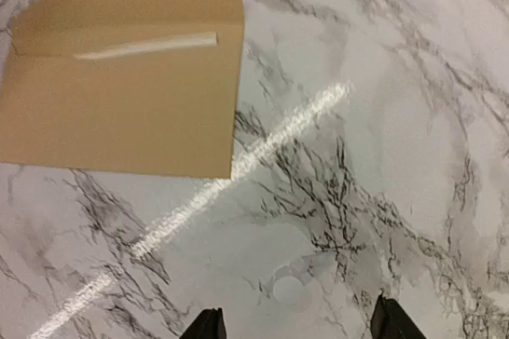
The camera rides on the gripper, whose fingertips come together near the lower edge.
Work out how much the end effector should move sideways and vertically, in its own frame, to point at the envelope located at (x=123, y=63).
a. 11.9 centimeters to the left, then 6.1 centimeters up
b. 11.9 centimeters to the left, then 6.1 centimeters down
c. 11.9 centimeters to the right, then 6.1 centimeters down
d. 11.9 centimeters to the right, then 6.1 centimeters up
a
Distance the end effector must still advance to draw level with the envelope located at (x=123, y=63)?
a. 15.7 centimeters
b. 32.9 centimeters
a
